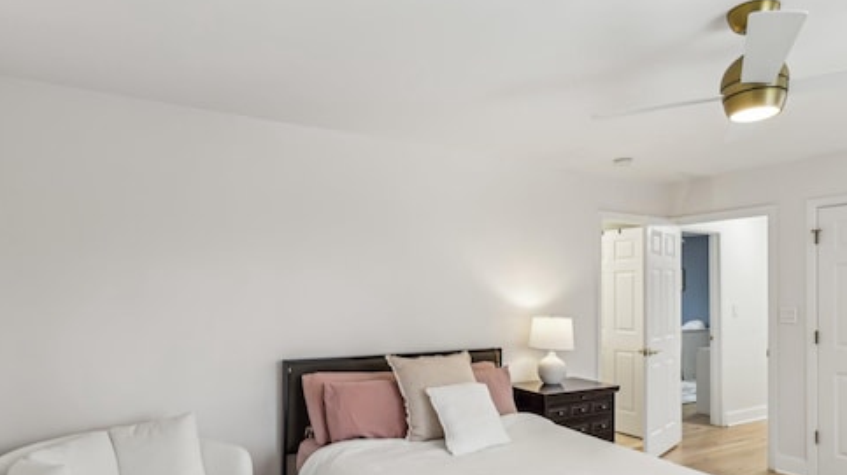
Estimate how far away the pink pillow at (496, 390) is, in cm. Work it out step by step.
Endpoints: (488, 361), (502, 415)
True span ≈ 35.6 cm
Span in the image = √((502 - 488)² + (415 - 361)²) = 56 px
Focal length ≈ 540 px
Depth = focal length · true span / span in the image = 540 · 35.6 / 56 = 343.3 cm
